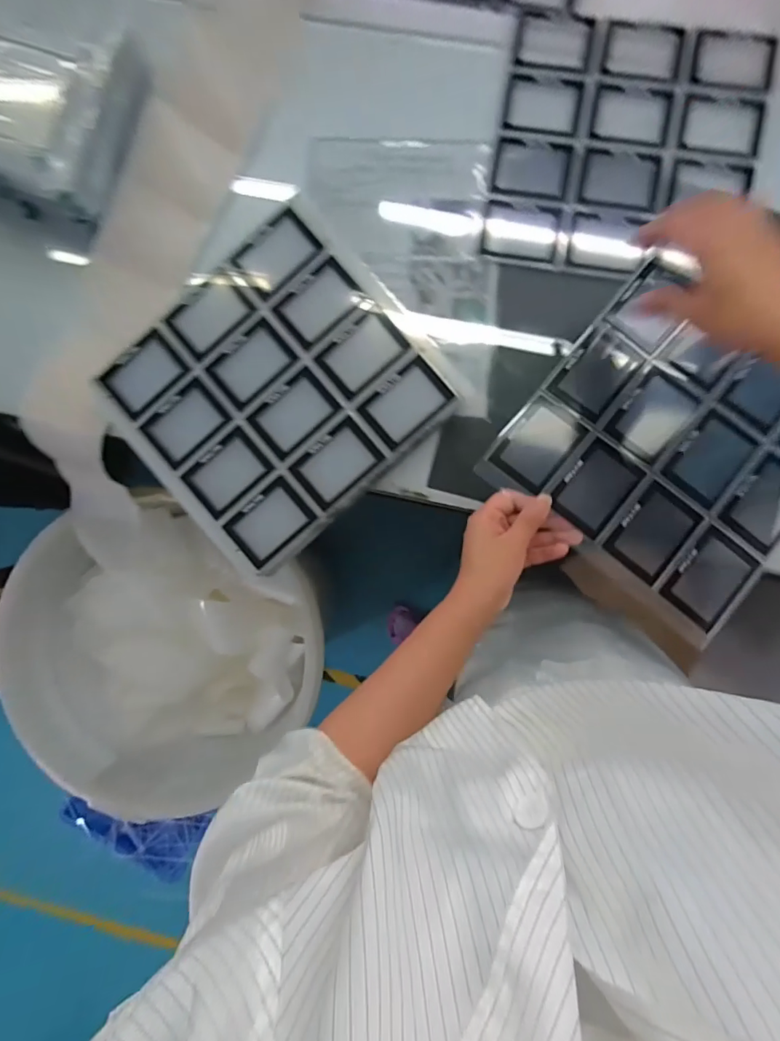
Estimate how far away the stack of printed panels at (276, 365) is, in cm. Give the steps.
Opposite edges: (166, 491), (389, 292)
Real size ≈ 31.1 cm
Size in pixels = √((389 - 166)² + (491 - 292)²) = 299 px
Focal length ≈ 470 px
Depth = focal length × real size / size in pixels = 470 × 31.1 / 299 = 48.9 cm
